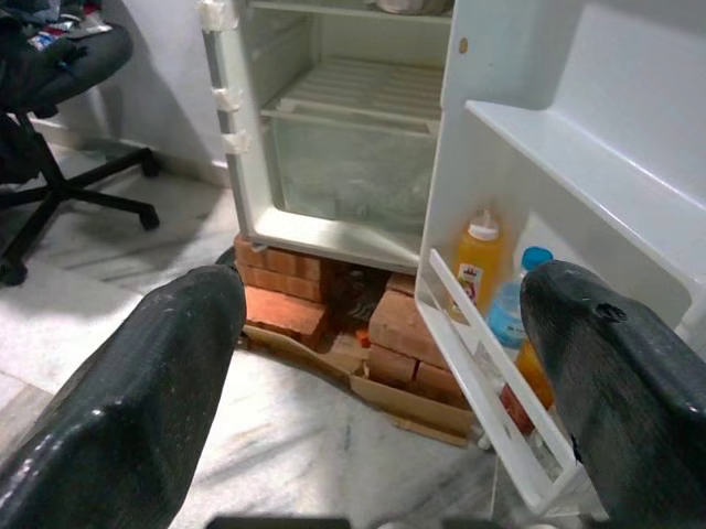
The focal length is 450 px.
Depth comparison of the spot at [649, 476] and the orange bottle at pixel [477, 266]: the farther is the orange bottle at pixel [477, 266].
Relative to the camera, the spot at [480, 291] sits at a depth of 602 millimeters.
Along the camera's viewing axis, the spot at [549, 348] is 90 millimeters out.
Looking through the camera, the spot at [247, 263] is about 1010 millimeters away.
The range from the camera to the spot at [186, 327] is 71 millimeters.
